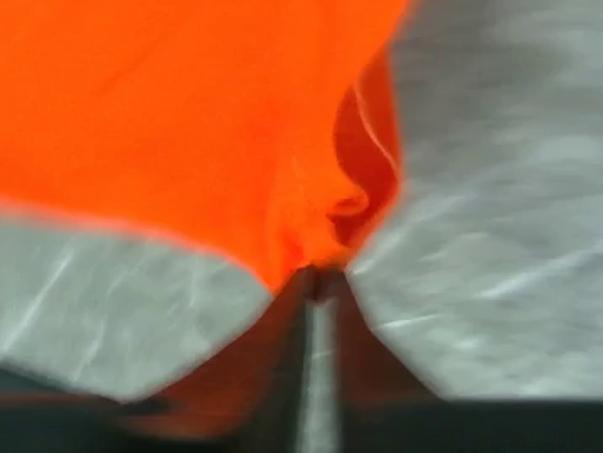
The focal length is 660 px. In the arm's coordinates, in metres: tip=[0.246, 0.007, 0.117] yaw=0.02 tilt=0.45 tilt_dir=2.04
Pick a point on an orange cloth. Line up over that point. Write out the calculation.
Orange cloth: at (85, 10)
Going straight down, the gripper lands at: (386, 134)
Gap right in the picture ~ -0.114 m
Gap up in the picture ~ 0.036 m
Picture right, in the arm's axes = (cos(yaw), sin(yaw)) = (cos(0.02), sin(0.02)) = (1.000, 0.020)
Picture up, in the arm's axes = (-sin(yaw), cos(yaw)) = (-0.020, 1.000)
Move = gap right * picture right + gap up * picture up = -0.114 * (1.000, 0.020) + 0.036 * (-0.020, 1.000) = (-0.115, 0.034) m
Target = tip + move = (0.246, 0.007) + (-0.115, 0.034) = (0.131, 0.041) m
Distance to move = sqrt((-0.115)**2 + 0.034**2) = 0.120 m
Already lined up (within 0.02 m)? 0.120 >= 0.02, so no
